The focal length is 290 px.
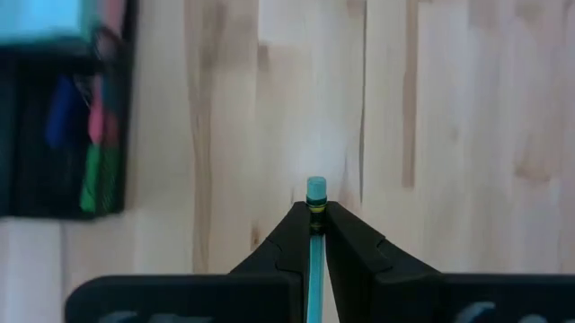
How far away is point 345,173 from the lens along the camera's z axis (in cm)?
23.0

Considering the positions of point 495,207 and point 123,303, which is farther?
point 495,207

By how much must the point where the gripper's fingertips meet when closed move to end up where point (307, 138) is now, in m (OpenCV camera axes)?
(0.004, -0.039, 0.118)

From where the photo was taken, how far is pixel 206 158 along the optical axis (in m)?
0.220

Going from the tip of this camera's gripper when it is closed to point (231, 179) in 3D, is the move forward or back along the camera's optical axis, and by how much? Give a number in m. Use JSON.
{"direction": "forward", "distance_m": 0.112}

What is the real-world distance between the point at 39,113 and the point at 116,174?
61mm

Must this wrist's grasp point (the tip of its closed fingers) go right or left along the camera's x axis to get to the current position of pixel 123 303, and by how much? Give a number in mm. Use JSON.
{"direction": "left", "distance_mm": 31}

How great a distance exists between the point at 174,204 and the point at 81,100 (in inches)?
3.73

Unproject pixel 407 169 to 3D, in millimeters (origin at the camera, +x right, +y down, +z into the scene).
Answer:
(95, 4, 234)

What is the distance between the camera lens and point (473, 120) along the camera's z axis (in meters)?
0.240

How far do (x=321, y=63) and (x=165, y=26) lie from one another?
0.122 metres

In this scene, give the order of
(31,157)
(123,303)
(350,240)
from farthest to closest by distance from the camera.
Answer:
(31,157)
(350,240)
(123,303)

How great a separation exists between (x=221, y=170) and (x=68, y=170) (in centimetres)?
10.3

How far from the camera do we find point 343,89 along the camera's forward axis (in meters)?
0.231

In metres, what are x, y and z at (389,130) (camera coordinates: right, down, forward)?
(0.080, -0.027, 0.233)

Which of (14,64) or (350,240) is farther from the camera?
(14,64)

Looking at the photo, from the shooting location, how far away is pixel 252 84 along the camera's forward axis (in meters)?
0.224

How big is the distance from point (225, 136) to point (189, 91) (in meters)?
0.044

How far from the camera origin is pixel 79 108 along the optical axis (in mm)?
196

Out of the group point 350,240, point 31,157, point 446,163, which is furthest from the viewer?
point 446,163

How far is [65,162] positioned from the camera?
0.197 m

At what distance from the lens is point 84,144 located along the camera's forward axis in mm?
200

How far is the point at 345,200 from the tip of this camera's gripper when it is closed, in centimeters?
12.5

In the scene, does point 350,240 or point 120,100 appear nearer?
point 350,240

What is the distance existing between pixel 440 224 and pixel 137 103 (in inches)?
10.07

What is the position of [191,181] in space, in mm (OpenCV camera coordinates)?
(-74, 13, 219)

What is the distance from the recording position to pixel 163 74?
218 millimetres
